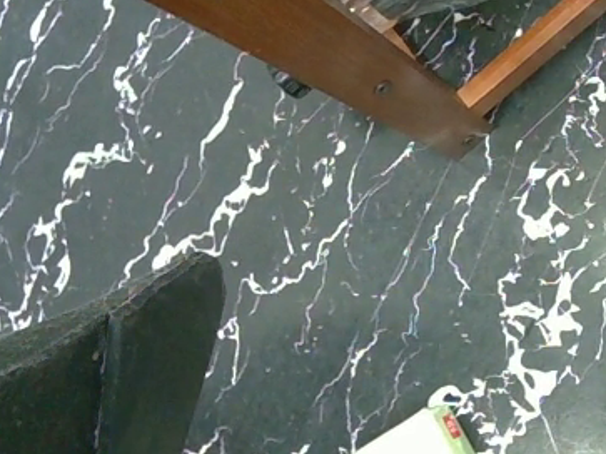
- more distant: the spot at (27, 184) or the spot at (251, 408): spot at (27, 184)
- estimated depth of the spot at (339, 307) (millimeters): 440
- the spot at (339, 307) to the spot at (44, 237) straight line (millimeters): 247
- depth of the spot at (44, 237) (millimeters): 572
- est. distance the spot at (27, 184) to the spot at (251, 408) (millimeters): 253
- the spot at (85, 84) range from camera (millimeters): 568
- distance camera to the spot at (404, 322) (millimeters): 417
